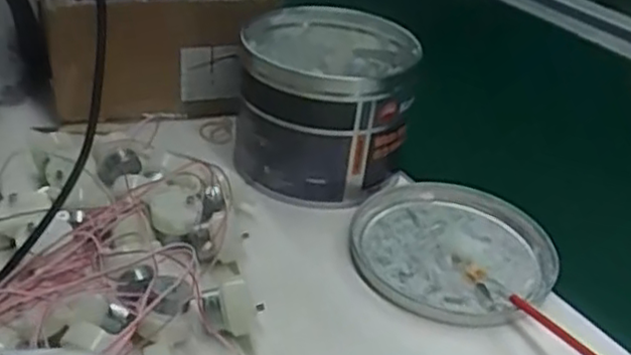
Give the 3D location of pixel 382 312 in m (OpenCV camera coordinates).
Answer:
(0.040, 0.079, 0.421)

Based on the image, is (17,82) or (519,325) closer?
(519,325)

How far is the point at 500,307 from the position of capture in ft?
1.399

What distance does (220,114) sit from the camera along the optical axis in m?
0.586

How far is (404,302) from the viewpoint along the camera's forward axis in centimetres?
42.8

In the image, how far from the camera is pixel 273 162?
1.619ft

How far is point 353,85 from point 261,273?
0.133 m

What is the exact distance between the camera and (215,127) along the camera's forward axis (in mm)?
584

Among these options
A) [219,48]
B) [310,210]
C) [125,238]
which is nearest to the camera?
[125,238]

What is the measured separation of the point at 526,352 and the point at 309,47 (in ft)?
0.958

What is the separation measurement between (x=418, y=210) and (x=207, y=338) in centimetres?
19.2

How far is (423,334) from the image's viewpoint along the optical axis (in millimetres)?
408

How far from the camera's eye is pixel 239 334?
0.386 metres

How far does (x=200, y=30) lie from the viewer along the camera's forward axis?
592 millimetres

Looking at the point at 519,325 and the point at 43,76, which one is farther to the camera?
the point at 43,76

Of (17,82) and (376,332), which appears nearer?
(376,332)

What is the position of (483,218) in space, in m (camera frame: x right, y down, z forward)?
(0.119, 0.029, 0.508)

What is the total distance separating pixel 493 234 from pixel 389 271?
91 millimetres

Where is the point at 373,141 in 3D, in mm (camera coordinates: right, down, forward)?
(40, -25, 483)

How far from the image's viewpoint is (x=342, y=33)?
0.552m

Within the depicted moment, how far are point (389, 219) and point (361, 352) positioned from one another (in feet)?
0.415

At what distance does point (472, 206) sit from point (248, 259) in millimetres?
177

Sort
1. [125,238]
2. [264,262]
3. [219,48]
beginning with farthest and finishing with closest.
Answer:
[219,48]
[264,262]
[125,238]
